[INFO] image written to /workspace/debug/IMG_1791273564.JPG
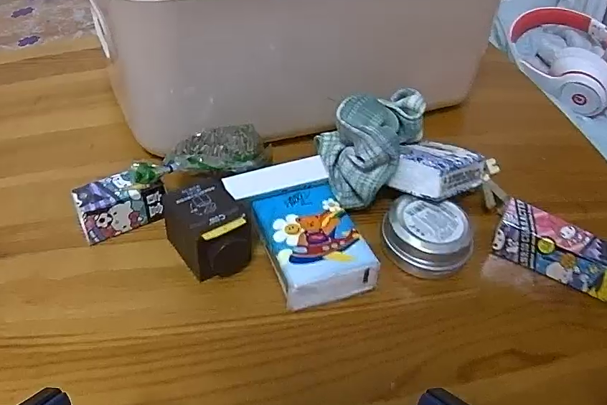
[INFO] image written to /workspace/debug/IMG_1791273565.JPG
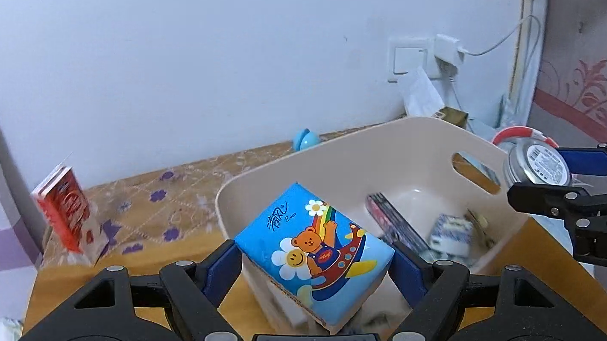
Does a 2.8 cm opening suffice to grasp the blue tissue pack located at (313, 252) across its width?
No
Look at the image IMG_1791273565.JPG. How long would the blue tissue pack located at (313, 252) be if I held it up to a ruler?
Around 6.0 cm
